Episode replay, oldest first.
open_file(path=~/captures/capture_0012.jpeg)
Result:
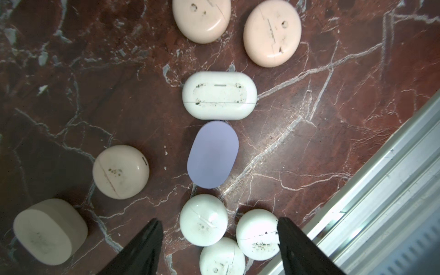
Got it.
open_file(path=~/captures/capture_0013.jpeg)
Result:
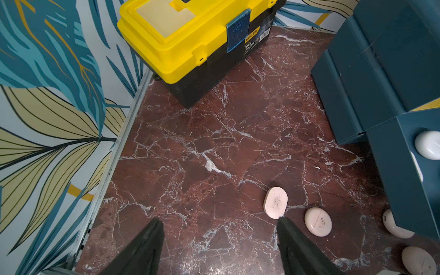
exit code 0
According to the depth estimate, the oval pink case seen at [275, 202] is 31 centimeters from the camera.
